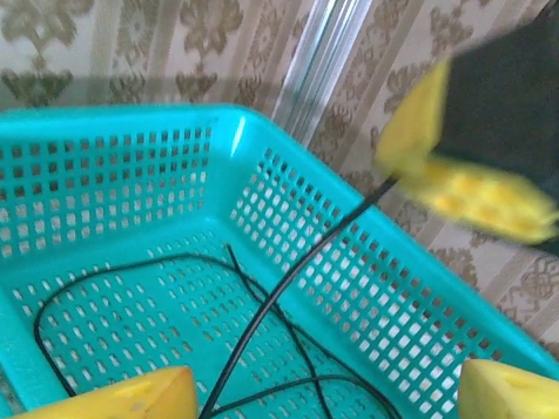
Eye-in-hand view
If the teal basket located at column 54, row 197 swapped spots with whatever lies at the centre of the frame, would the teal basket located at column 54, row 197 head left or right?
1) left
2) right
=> 2) right
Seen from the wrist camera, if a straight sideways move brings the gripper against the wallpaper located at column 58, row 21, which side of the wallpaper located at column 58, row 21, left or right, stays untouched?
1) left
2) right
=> 1) left
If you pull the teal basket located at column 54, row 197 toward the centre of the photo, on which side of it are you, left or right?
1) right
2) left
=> 1) right
